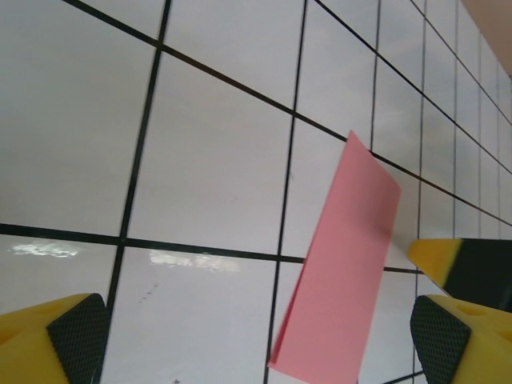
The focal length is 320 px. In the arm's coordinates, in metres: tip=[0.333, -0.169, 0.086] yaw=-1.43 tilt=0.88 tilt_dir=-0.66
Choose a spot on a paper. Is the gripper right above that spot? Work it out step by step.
Paper: at (344, 272)
Going straight down, the gripper lands at: (153, 277)
Gap right in the picture ≈ 0.154 m
Gap up in the picture ≈ -0.012 m
Picture right, in the arm's axes = (cos(yaw), sin(yaw)) = (cos(-1.43), sin(-1.43)) = (0.140, -0.990)
Picture up, in the arm's axes = (-sin(yaw), cos(yaw)) = (0.990, 0.140)
Move = gap right × picture right + gap up × picture up = 0.154 × (0.140, -0.990) + (-0.012) × (0.990, 0.140) = (0.010, -0.154) m
Target = tip + move = (0.333, -0.169) + (0.010, -0.154) = (0.343, -0.323) m
Length of the move = √(0.010² + (-0.154)²) = 0.154 m
Lined up (within 0.02 m)? 0.154 ≥ 0.02, so no
